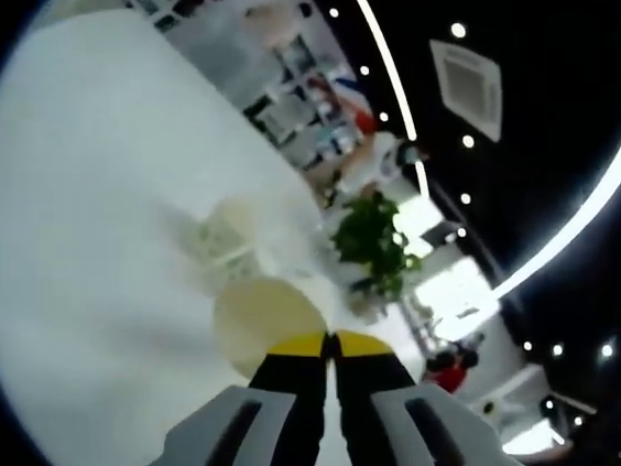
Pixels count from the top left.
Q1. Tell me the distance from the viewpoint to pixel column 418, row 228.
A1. 550.7 cm

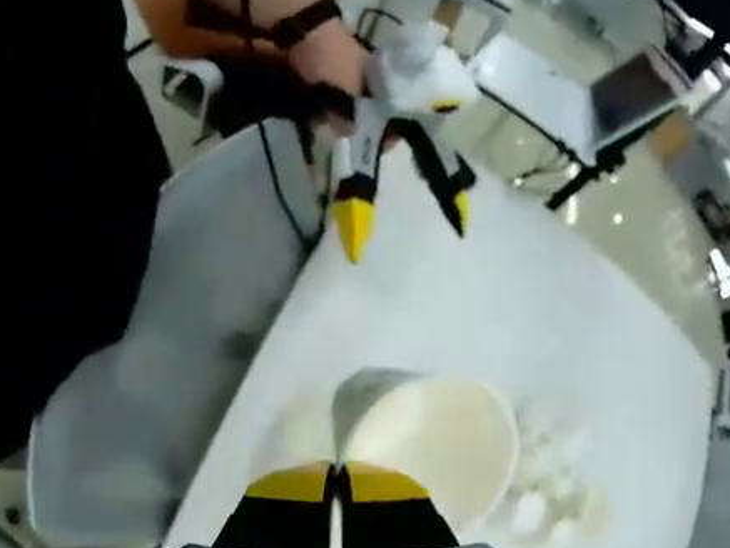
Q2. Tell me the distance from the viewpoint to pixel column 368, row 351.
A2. 39.8 cm

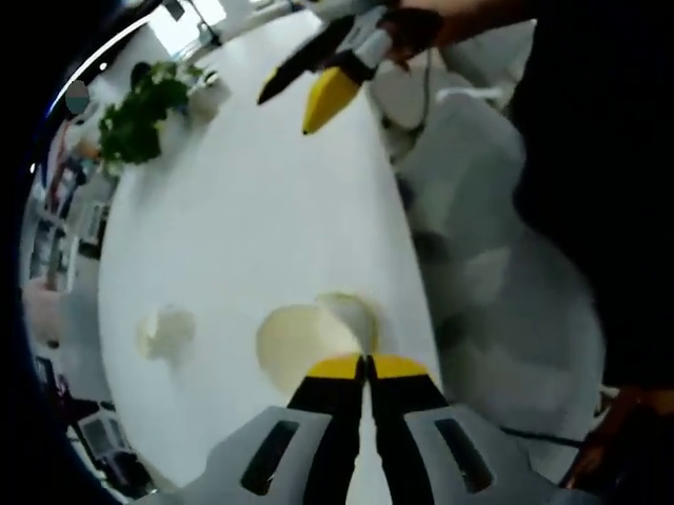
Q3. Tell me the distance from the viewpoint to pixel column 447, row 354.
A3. 26.3 cm

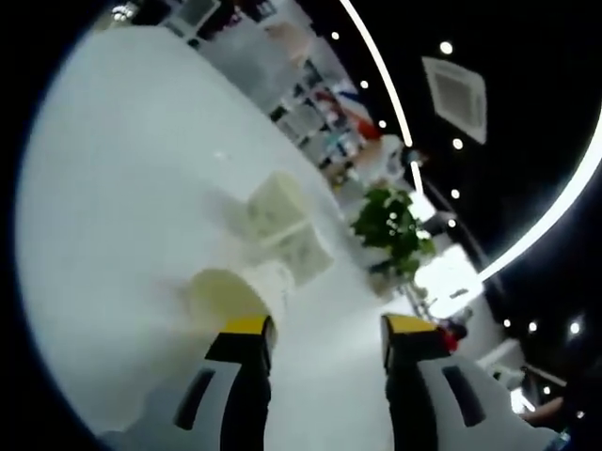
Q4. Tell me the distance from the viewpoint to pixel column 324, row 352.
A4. 24.5 cm

